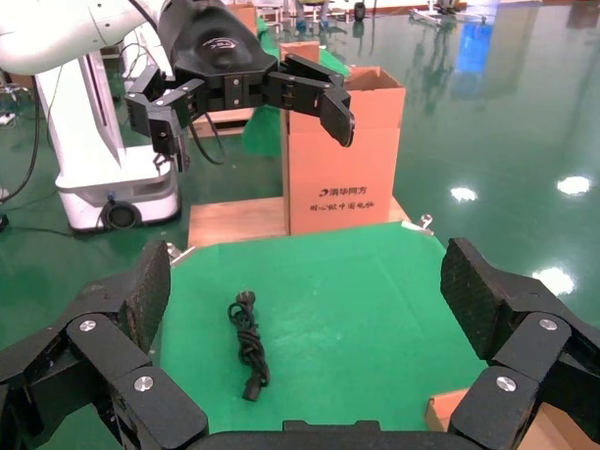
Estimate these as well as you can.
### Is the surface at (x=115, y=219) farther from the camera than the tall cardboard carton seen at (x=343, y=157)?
yes

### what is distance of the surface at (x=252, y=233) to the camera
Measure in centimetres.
Its depth is about 216.5 centimetres.

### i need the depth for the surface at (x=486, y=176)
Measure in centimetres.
The camera is 234.9 centimetres from the surface at (x=486, y=176).

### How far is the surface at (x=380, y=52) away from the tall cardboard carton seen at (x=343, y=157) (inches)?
Estimated: 130.9 inches.

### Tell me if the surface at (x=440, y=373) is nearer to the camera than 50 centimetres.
no

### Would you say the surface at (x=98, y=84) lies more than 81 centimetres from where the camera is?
yes

